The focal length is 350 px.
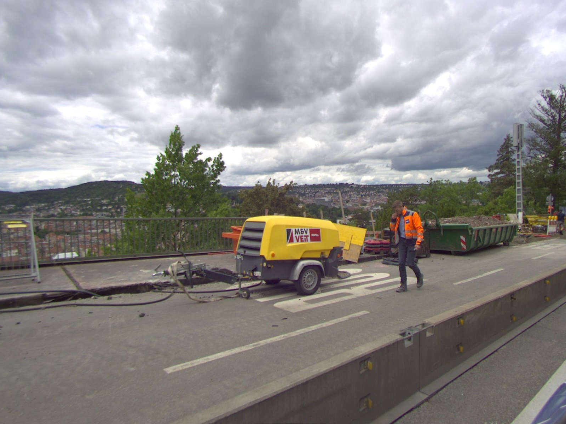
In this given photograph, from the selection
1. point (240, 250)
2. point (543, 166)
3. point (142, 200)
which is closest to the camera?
point (240, 250)

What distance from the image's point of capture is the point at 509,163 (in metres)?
43.9

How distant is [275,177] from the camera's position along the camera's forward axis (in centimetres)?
2059

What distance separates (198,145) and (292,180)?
20.8 ft

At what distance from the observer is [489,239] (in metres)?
13.1

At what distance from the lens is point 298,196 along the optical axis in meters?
22.7

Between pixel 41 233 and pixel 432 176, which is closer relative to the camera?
pixel 41 233

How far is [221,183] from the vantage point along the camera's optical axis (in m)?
17.6

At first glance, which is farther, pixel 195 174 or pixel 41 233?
pixel 195 174

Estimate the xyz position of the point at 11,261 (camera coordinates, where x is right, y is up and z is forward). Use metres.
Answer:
(-5.83, -1.04, 7.73)

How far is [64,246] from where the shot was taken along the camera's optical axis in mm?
8278

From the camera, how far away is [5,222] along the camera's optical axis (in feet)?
24.8

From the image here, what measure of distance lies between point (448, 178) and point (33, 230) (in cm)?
6756

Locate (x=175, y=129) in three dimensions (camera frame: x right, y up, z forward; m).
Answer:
(-5.26, 3.91, 17.43)

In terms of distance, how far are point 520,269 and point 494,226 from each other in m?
5.00

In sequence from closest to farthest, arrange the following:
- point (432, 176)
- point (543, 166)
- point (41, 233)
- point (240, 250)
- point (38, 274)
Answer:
point (240, 250) → point (38, 274) → point (41, 233) → point (543, 166) → point (432, 176)

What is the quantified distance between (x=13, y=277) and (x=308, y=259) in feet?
17.4

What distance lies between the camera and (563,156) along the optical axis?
1649 inches

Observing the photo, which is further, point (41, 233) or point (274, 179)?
point (274, 179)

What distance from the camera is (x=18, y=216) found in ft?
25.6

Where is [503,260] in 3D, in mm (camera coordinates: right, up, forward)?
(6628, -1403, 10361)

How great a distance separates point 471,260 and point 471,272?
205 cm

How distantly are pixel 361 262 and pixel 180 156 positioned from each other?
10.9 m
